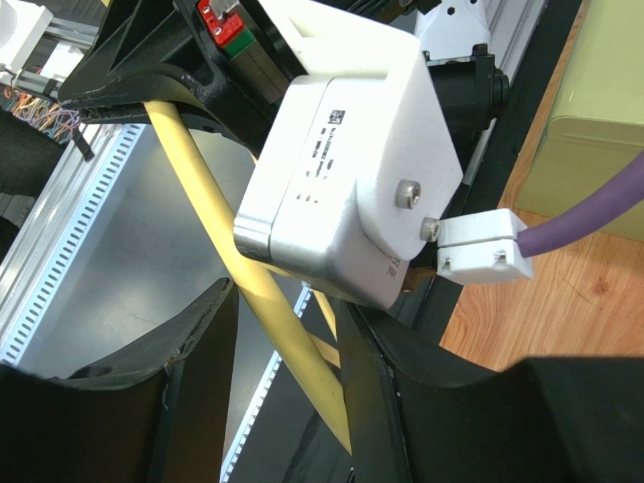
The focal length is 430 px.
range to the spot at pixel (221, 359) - 115 mm
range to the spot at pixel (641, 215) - 398 mm
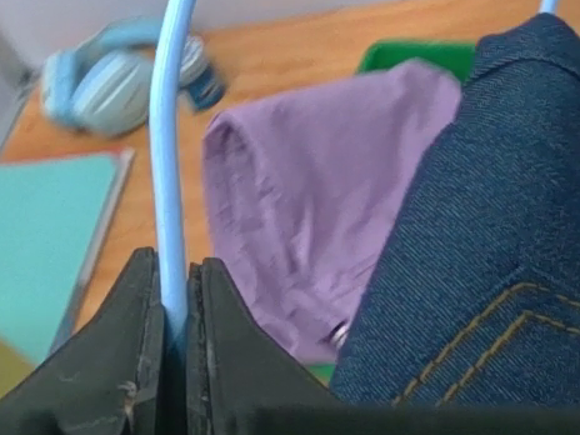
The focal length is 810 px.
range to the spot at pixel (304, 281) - 718 mm
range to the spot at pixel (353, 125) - 757 mm
